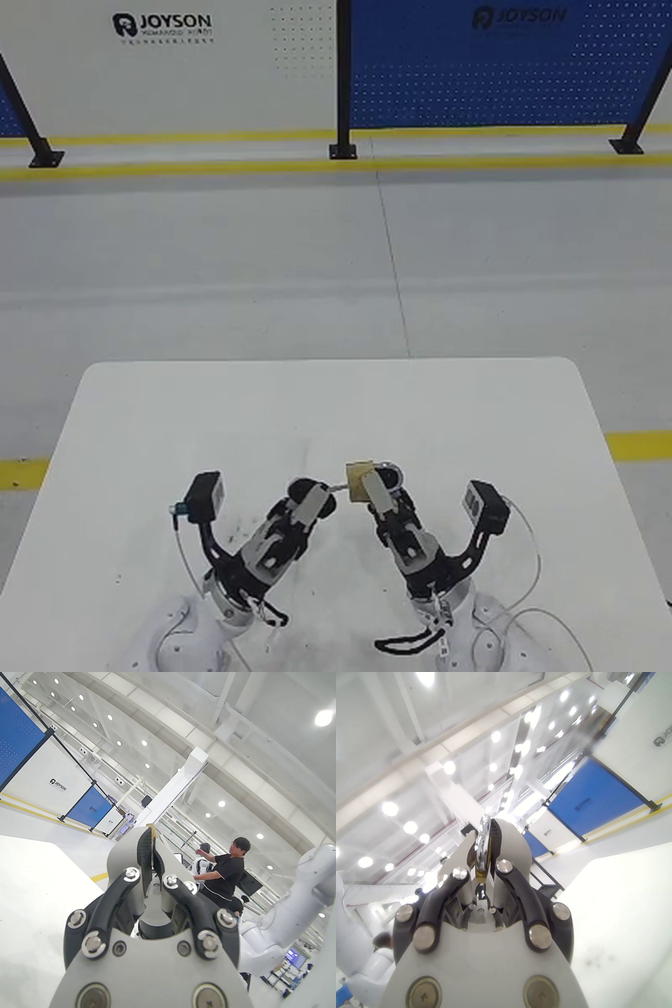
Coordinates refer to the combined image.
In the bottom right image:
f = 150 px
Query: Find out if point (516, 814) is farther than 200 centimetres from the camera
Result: yes
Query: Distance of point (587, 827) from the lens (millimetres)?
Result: 2953
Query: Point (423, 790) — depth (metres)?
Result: 3.252
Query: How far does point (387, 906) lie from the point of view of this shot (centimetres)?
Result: 505.1
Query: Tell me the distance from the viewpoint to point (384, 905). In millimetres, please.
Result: 4996
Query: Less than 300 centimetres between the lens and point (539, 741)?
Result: no
